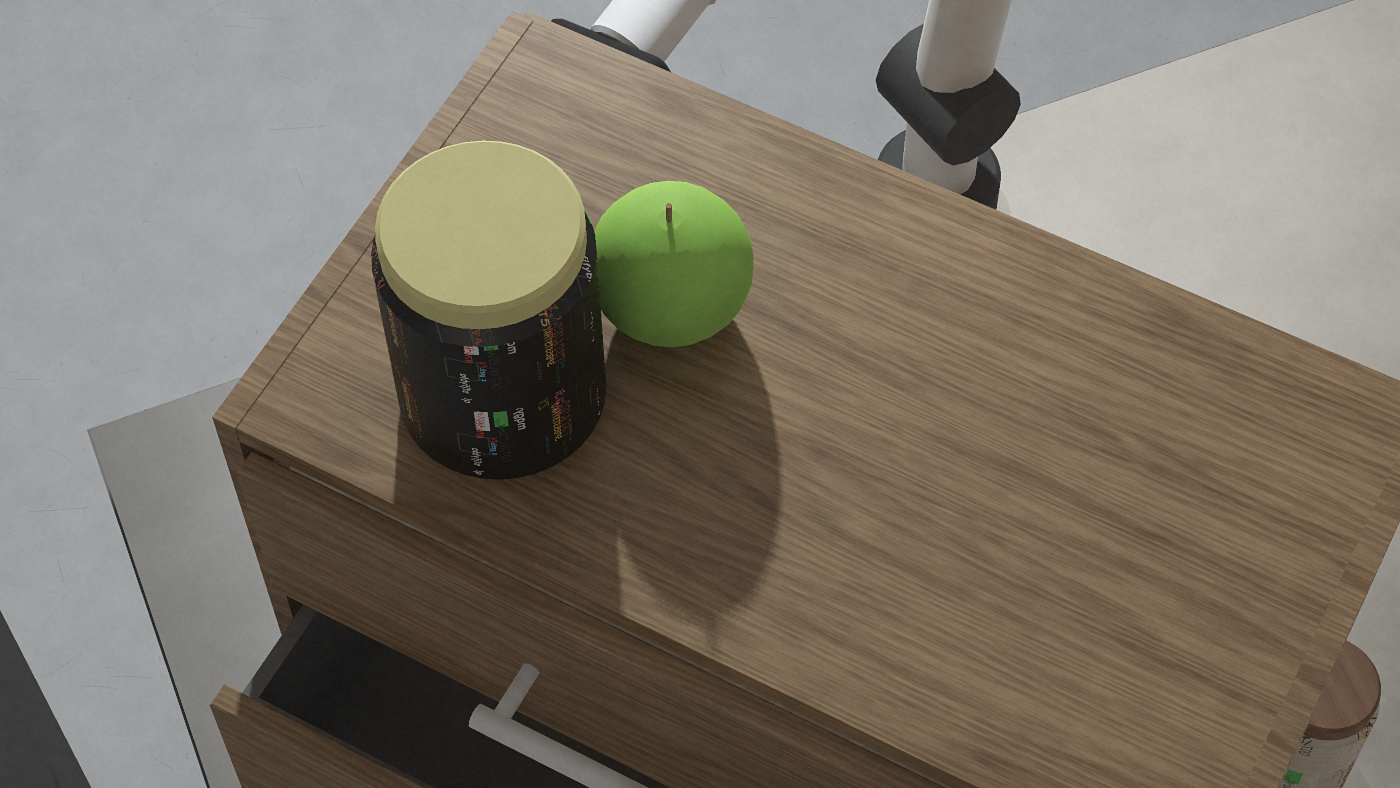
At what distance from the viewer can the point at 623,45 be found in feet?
5.309

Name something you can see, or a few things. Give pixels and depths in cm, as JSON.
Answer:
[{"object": "jar", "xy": [491, 309], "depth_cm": 100.3}]

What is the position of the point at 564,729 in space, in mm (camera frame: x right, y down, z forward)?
(-60, 149, 1178)

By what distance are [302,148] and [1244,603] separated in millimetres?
2075

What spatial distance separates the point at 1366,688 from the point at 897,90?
1.718ft

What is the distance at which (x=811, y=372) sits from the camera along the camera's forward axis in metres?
1.137

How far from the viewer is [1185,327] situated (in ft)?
3.765

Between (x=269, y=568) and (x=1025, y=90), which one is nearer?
(x=269, y=568)

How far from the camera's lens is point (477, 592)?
1.102m

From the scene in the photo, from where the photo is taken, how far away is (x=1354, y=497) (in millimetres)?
1103

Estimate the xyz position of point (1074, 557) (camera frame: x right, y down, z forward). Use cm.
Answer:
(15.3, 6.7, 108.9)

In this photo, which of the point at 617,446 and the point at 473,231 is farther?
the point at 617,446

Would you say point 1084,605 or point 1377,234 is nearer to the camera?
point 1084,605

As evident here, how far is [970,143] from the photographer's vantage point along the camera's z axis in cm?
184.6

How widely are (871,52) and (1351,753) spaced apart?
62.04 inches

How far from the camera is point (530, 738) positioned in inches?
43.99

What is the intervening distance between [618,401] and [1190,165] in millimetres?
952

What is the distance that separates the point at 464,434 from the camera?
3.528 ft
